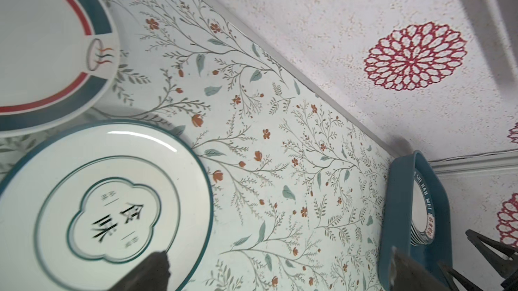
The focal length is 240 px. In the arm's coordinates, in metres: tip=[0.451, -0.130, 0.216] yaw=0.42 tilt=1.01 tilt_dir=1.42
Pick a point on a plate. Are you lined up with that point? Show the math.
Plate: pixel (38, 38)
Where the gripper would land if lowered vertically: (143, 236)
Error right in the picture ≈ -0.117 m
Error up in the picture ≈ 0.168 m
Picture right, in the arm's axes = (cos(yaw), sin(yaw)) = (cos(0.42), sin(0.42)) = (0.913, 0.408)
Picture up, in the arm's axes = (-sin(yaw), cos(yaw)) = (-0.408, 0.913)
Move = error right × picture right + error up × picture up = -0.117 × (0.913, 0.408) + 0.168 × (-0.408, 0.913) = (-0.175, 0.106) m
Goal = tip + move = (0.451, -0.130) + (-0.175, 0.106) = (0.276, -0.024) m
Length of the move = √((-0.175)² + 0.106²) = 0.205 m
Lined up (within 0.02 m)? 0.205 ≥ 0.02, so no
